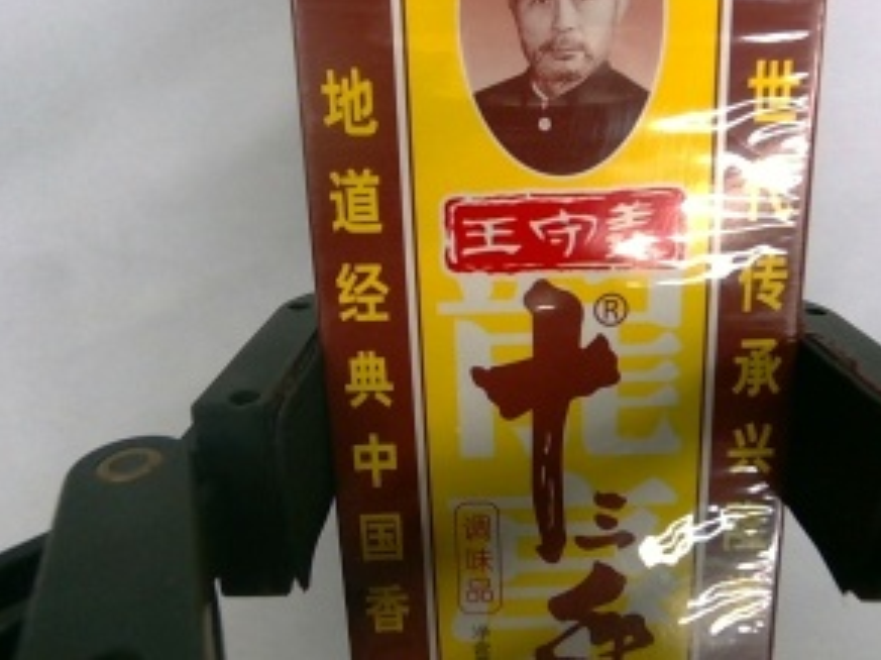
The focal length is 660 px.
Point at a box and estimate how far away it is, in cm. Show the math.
Location: (561, 77)
Endpoints: (319, 296), (800, 296)
Span in the image = 800 - 319 = 481 px
Physical span ~ 5.6 cm
Depth = focal length * physical span / span in the image = 660 * 5.6 / 481 = 7.7 cm
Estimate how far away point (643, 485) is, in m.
0.082
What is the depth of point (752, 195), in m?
0.074
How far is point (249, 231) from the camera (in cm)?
12.2
